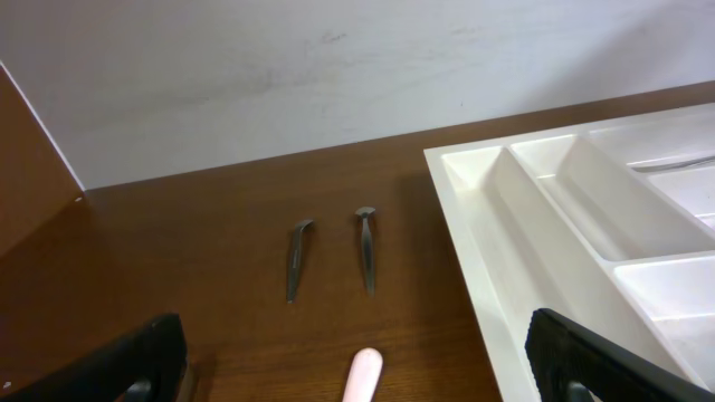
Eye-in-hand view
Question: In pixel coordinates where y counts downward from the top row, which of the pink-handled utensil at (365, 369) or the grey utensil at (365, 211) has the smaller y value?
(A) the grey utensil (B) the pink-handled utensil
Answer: A

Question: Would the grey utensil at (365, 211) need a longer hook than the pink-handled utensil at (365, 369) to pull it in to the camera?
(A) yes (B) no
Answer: A

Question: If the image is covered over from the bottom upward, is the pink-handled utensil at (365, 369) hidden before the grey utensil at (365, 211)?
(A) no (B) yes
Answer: B

